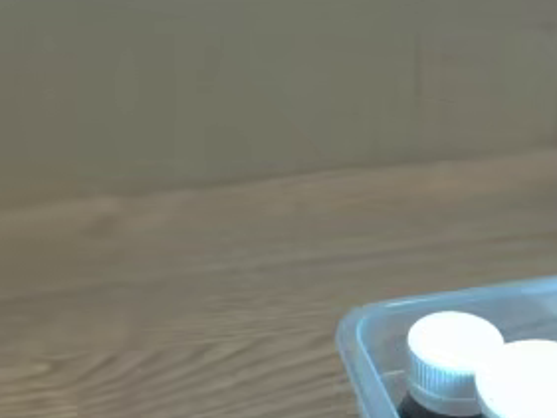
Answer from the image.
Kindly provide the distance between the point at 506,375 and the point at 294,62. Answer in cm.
Around 47.7 cm, point to point.
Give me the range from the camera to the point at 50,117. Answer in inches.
Somewhere near 22.8 in.
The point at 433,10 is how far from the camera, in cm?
Maybe 60.5 cm.
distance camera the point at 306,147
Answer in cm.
Depth: 63.4 cm.
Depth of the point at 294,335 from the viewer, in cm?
It's about 40.0 cm away.
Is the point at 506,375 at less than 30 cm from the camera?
Yes
